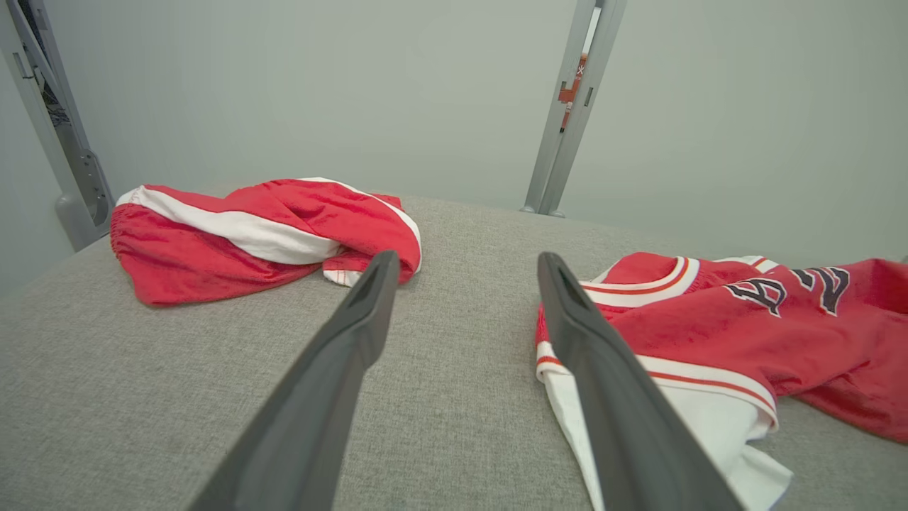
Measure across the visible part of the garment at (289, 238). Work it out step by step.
Actual size ≈ 22.7 cm
Edges: (112, 247), (419, 233)
Apparent size = √((419 − 112)² + (247 − 233)²) = 307 px
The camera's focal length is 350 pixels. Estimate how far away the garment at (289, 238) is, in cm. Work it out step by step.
Depth = focal length × actual size / apparent size = 350 × 22.7 / 307 = 25.9 cm
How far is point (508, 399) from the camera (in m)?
0.21
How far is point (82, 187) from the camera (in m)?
0.70
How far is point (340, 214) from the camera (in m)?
0.27
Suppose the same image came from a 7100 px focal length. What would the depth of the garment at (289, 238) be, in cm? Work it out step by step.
Depth = focal length × actual size / apparent size = 7100 × 22.7 / 307 = 525.0 cm
